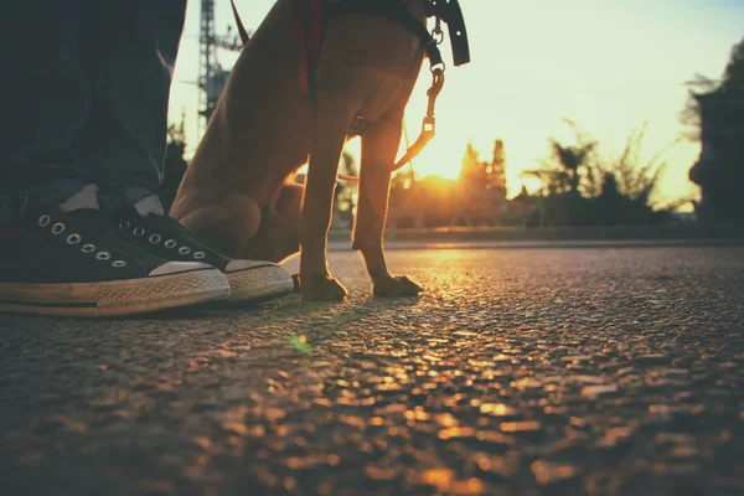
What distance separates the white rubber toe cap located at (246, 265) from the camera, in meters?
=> 0.811 meters.
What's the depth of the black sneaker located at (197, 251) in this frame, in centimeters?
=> 80.9 centimeters.
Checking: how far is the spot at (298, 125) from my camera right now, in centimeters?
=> 95.8 centimeters.
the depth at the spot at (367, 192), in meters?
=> 1.025 meters.
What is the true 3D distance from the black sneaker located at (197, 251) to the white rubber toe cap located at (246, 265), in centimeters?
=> 5.4 centimeters.
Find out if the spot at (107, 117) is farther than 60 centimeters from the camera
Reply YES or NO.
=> YES.
